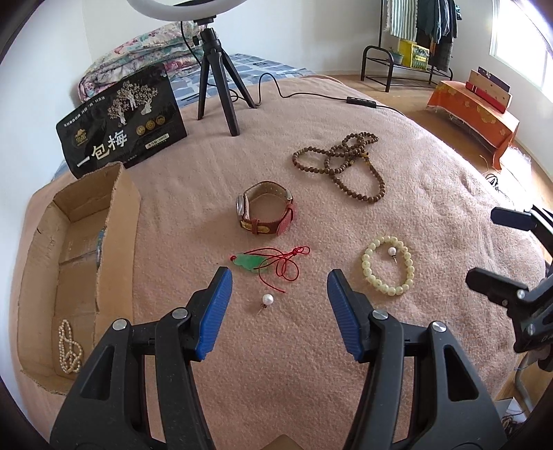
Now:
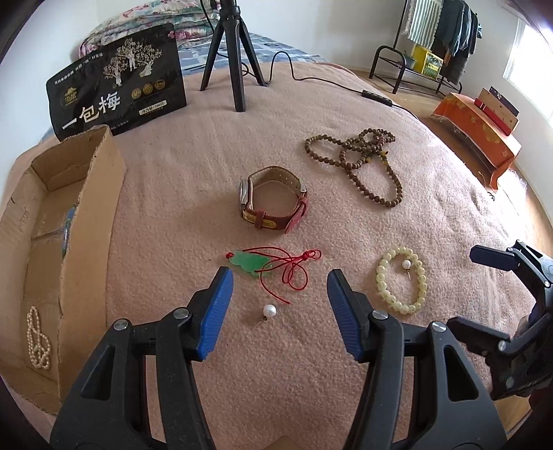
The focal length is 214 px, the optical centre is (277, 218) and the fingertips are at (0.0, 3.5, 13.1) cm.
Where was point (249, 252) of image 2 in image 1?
[249, 254]
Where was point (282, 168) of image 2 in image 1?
[272, 182]
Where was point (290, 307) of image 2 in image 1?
[286, 295]
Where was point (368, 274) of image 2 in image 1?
[354, 262]
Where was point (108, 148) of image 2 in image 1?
[124, 181]
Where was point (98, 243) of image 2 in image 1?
[124, 259]
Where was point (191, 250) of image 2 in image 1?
[202, 257]
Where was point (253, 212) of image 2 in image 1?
[249, 221]
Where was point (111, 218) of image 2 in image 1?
[133, 239]
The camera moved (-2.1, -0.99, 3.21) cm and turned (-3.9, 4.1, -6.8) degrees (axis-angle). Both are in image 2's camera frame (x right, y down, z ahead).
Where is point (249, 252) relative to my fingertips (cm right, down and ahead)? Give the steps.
In image 1: (249, 254)
Lens distortion: small
Corrected for the turn = (249, 254) rotated by (3.9, -4.1, 6.8) degrees = (230, 235)
Disparity in x = 230 − 249 = -19 px
Pixels from centre = 230 − 277 = -47 px
Depth = (focal length × move right − pixels from centre × move ahead) / disparity = (214 × (-2.1) − (-47) × 3.21) / (-19) = (-449.4 − (-150.87)) / (-19) = -298.53 / (-19) = 15.7 cm
Right of the camera = (x − centre x) × depth / focal length = (249 − 277) × 15.7 / 214 = -2.1 cm
Down from the camera = (y − centre y) × depth / focal length = (252 − 218) × 15.7 / 214 = 2.5 cm
Offset = (right, down, depth) − fingertips = (-2.1, 2.5, 15.7) − (0.0, 3.5, 13.1) = (-2.1, -1.0, 2.6) cm
Between the fingers? no
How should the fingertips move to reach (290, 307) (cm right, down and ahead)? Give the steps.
In image 1: (286, 295)
Lens distortion: small
Corrected for the turn = (286, 295) rotated by (3.9, -4.1, 6.8) degrees = (263, 279)
Disparity in y = 279 − 307 = -28 px
Pixels from centre = 279 − 218 = 61 px
Depth = (focal length × move down − pixels from centre × move ahead) / disparity = (214 × (-0.99) − 61 × 3.21) / (-28) = (-211.86 − 195.81) / (-28) = -407.67 / (-28) = 14.6 cm
Right of the camera ≈ 1.0 cm
Down from the camera ≈ 6.5 cm
Offset = (right, down, depth) − fingertips = (1.0, 6.5, 14.6) − (0.0, 3.5, 13.1) = (1.0, 3.0, 1.5) cm
Between the fingers? no
